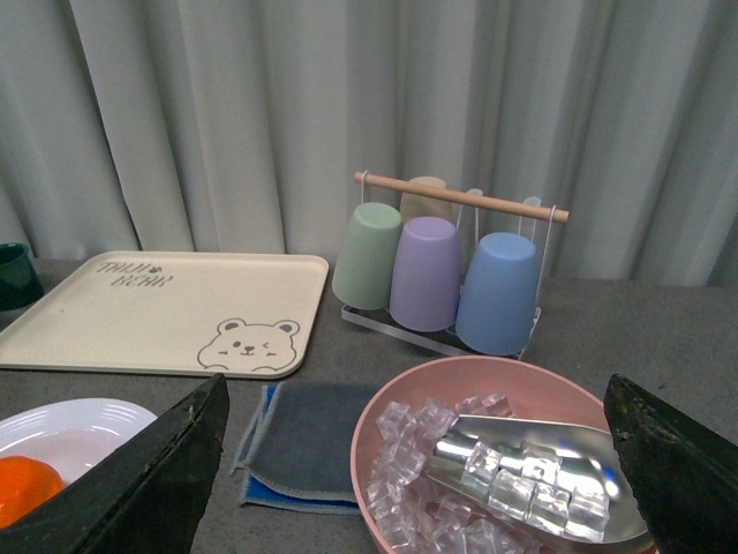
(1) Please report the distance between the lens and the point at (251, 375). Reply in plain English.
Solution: 503 millimetres, roughly.
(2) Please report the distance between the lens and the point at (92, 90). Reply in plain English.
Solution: 610 millimetres, roughly.
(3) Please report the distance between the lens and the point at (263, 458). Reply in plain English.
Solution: 400 millimetres, roughly.
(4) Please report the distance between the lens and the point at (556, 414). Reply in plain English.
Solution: 368 millimetres, roughly.
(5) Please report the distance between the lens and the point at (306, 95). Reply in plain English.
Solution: 593 millimetres, roughly.
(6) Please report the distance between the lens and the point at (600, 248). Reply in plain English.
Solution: 693 millimetres, roughly.
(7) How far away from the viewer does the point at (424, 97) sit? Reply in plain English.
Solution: Depth: 610 millimetres.
